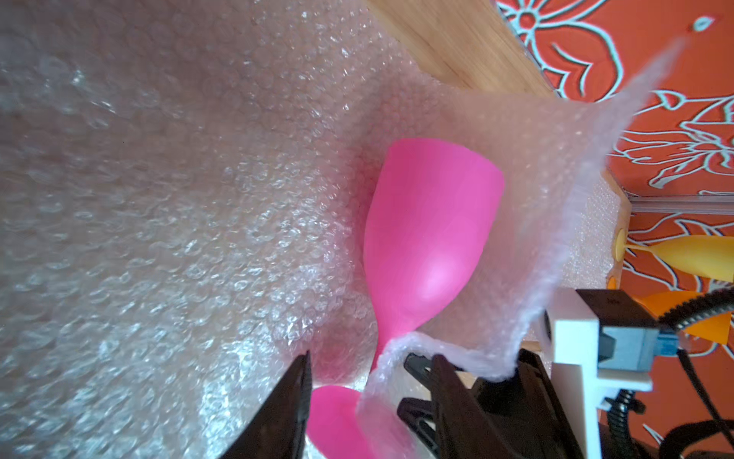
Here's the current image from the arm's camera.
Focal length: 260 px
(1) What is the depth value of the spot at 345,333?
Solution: ~0.197m
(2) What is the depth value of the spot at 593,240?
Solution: ~0.507m
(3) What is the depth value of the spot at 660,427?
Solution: ~0.614m
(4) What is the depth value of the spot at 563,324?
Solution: ~0.140m
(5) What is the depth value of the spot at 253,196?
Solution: ~0.155m
